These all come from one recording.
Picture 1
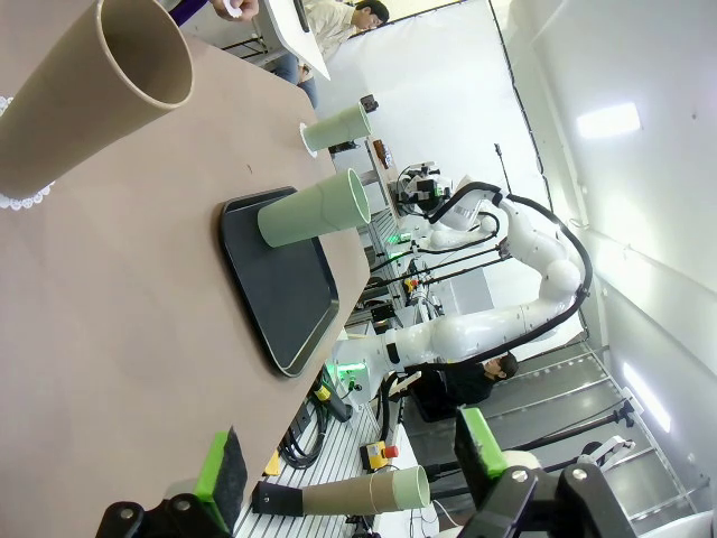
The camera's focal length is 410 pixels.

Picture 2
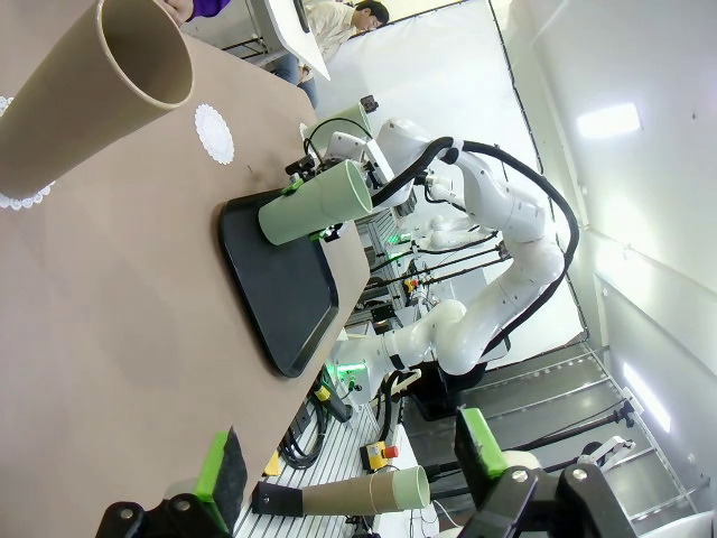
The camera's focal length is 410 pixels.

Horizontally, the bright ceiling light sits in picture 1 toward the right.
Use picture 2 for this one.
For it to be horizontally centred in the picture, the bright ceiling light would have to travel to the left.
